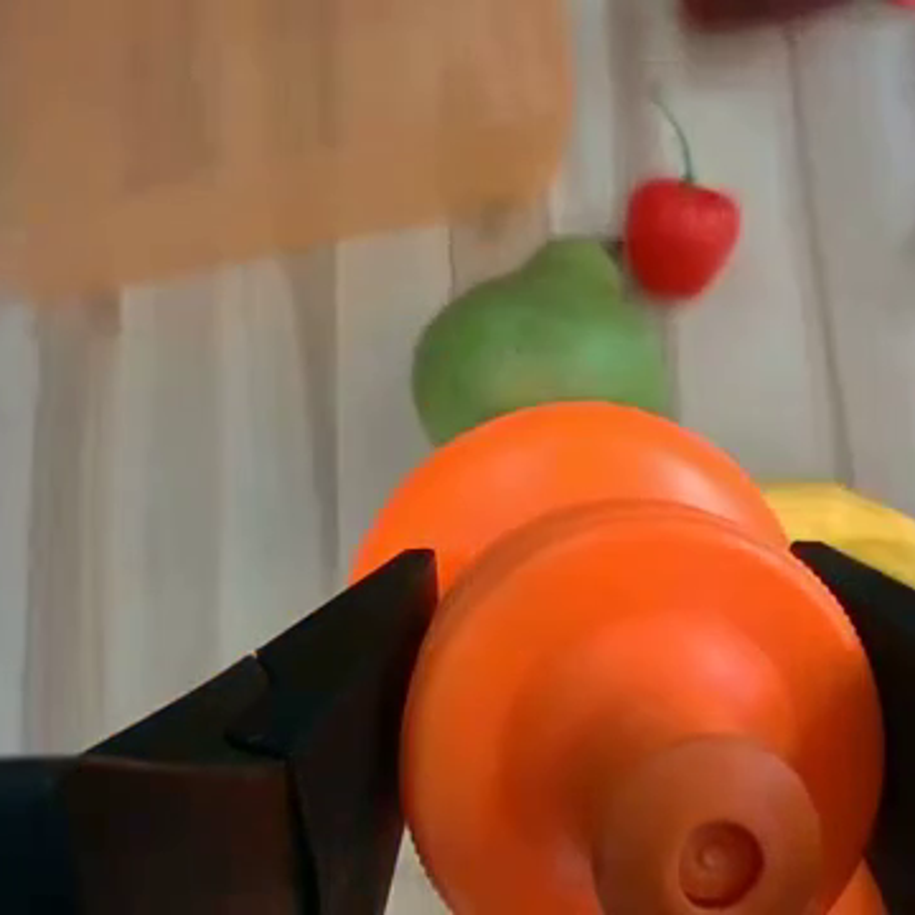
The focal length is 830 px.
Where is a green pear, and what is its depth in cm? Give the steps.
Pixel: (542, 339)
Edges: (415, 353), (652, 320)
Apparent size = √((652 − 415)² + (353 − 320)²) = 239 px
True size ≈ 7.4 cm
Distance from the camera = focal length × true size ÷ apparent size = 830 × 7.4 ÷ 239 = 25.7 cm
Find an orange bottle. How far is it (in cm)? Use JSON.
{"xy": [644, 733], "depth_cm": 6.8}
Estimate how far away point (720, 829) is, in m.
0.063
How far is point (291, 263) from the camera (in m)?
0.332
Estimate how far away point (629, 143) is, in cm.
32.8
